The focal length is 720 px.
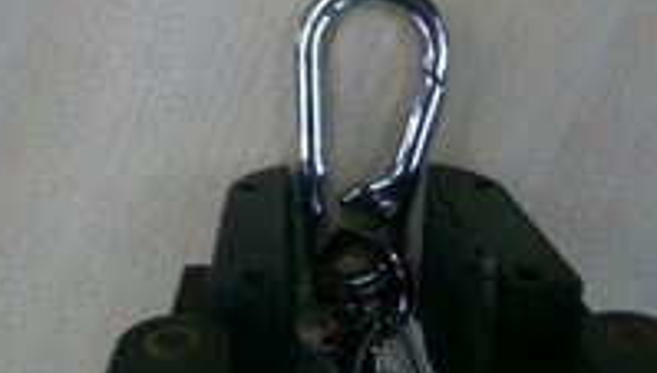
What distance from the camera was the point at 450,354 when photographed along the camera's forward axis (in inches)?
3.27

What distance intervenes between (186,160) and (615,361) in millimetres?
70

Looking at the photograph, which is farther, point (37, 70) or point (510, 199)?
point (37, 70)

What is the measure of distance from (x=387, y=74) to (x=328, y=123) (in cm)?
1.2

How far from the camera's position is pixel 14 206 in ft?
0.37

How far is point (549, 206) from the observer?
0.367ft

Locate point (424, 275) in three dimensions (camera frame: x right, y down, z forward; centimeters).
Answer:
(1.2, 1.2, 9.4)

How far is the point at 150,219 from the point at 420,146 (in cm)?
4.4

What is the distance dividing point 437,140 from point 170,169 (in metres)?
0.04

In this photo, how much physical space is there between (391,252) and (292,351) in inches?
1.01

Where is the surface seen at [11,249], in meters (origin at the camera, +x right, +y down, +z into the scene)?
(-0.052, 0.010, 0.115)

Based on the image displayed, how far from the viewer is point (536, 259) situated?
73 millimetres

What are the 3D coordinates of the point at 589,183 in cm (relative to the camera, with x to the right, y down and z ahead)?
(4.0, -0.1, 11.1)

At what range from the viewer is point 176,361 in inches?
2.50

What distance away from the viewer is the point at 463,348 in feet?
0.26

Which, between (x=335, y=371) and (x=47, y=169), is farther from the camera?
(x=47, y=169)

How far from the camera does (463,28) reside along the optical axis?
107 millimetres

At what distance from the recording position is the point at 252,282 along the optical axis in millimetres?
71

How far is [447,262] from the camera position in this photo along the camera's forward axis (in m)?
0.08
